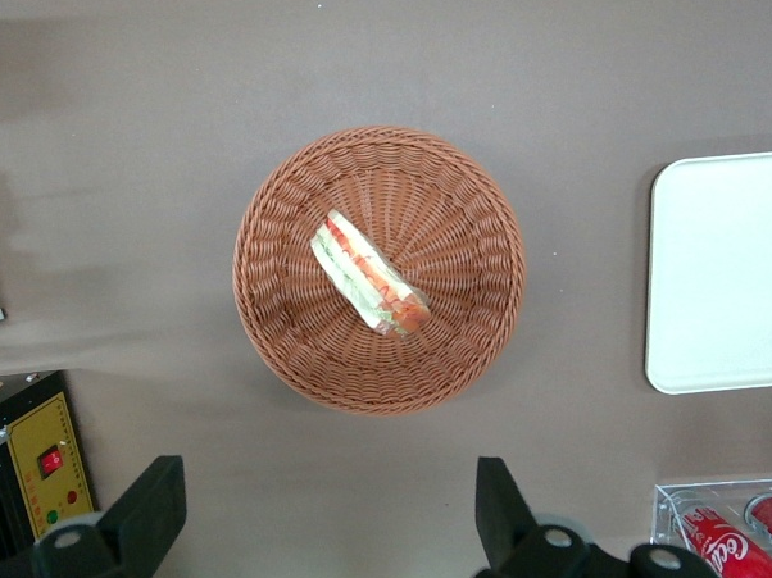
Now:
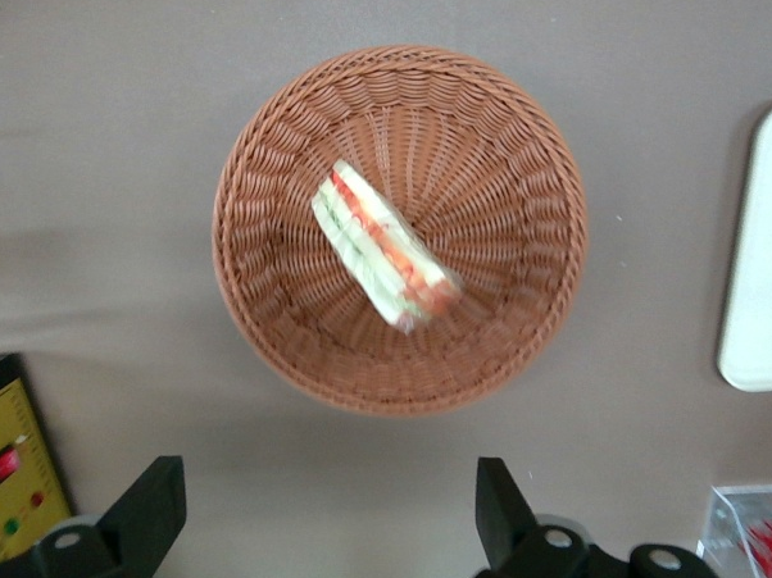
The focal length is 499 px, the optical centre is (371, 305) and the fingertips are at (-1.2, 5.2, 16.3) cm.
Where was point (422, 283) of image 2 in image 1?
[395, 298]
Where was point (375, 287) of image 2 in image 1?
[360, 302]
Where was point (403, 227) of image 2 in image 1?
[381, 258]
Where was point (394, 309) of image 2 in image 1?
[374, 316]
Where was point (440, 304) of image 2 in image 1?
[411, 316]
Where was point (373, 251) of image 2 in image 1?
[358, 276]
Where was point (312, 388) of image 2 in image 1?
[310, 392]
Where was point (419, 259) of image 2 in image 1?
[394, 280]
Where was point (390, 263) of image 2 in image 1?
[371, 283]
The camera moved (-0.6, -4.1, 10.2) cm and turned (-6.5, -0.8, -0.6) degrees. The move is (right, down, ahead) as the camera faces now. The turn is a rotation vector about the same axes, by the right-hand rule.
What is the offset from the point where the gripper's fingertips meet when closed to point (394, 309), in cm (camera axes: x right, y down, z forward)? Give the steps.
Match in image 1: (374, 316)
Lens distortion: small
With the camera's turn undone = (374, 316) rotated by (6.5, 0.8, 0.6) degrees = (381, 259)
Parallax in y = 259 − 309 = -50 px
Pixels from centre = 259 − 305 = -46 px
Depth = (focal length × move down − pixels from centre × move ahead) / parallax = (499 × (-4.1) − (-46) × 10.2) / (-50) = (-2045.9 − (-469.2)) / (-50) = -1576.7 / (-50) = 31.5 cm
Right of the camera = (x − centre x) × depth / focal length = (394 − 371) × 31.5 / 499 = 1.5 cm
Down from the camera = (y − centre y) × depth / focal length = (309 − 305) × 31.5 / 499 = 0.3 cm
From the fingertips = (right, down, depth) − fingertips = (1.5, 0.3, 31.5) − (-1.2, 5.2, 16.3) = (2.7, -4.9, 15.2) cm
Is that point where the fingertips would close? no
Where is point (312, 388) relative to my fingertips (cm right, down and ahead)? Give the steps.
Match in image 1: (310, 392)
Lens distortion: small
With the camera's turn undone = (310, 392) rotated by (6.5, 0.8, 0.6) degrees = (317, 334)
Parallax in y = 334 − 388 = -54 px
Pixels from centre = 334 − 305 = 29 px
Depth = (focal length × move down − pixels from centre × move ahead) / parallax = (499 × (-4.1) − 29 × 10.2) / (-54) = (-2045.9 − 295.8) / (-54) = -2341.7 / (-54) = 43.4 cm
Right of the camera = (x − centre x) × depth / focal length = (312 − 371) × 43.4 / 499 = -5.1 cm
Down from the camera = (y − centre y) × depth / focal length = (388 − 305) × 43.4 / 499 = 7.2 cm
From the fingertips = (right, down, depth) − fingertips = (-5.1, 7.2, 43.4) − (-1.2, 5.2, 16.3) = (-3.9, 2.0, 27.1) cm
Is that point where the fingertips would close? no
